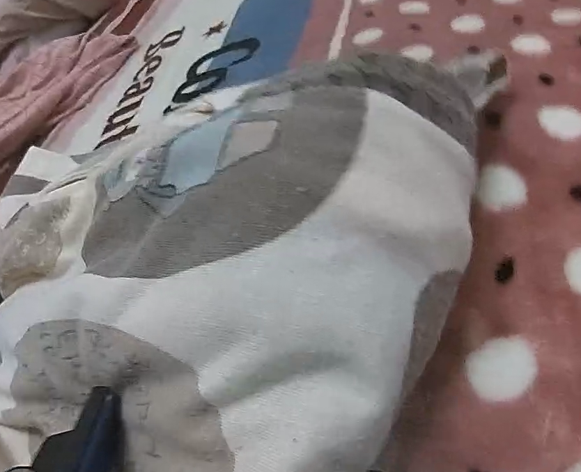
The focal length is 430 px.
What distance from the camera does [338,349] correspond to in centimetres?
7.7

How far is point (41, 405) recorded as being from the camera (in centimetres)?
11.5

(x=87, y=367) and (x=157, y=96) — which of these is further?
(x=157, y=96)

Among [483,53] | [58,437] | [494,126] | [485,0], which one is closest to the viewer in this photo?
[58,437]

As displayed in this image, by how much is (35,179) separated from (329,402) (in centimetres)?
23.6

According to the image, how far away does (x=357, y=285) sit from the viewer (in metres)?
0.08

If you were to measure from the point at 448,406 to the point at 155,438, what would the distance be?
0.239ft

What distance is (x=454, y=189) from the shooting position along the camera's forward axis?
99 mm

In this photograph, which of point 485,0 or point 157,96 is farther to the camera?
point 157,96

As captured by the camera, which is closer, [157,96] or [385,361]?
[385,361]

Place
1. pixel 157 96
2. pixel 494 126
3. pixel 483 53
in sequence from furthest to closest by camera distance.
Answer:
pixel 157 96
pixel 483 53
pixel 494 126

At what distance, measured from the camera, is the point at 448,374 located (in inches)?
4.09

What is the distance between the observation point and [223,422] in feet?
0.25

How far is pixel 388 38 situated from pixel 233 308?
0.632 feet

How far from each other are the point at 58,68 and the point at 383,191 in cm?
47.5

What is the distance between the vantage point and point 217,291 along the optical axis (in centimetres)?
8.5

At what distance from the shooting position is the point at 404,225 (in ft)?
0.28

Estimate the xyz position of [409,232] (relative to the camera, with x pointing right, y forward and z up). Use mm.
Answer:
(25, 87, 1)

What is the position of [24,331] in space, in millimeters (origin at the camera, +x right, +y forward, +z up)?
(-84, 115, -29)

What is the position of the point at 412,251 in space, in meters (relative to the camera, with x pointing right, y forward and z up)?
(0.025, 0.087, -0.003)

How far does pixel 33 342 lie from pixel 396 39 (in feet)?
0.72

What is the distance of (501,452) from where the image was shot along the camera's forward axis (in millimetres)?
86

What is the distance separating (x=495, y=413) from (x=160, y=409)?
8.1 cm
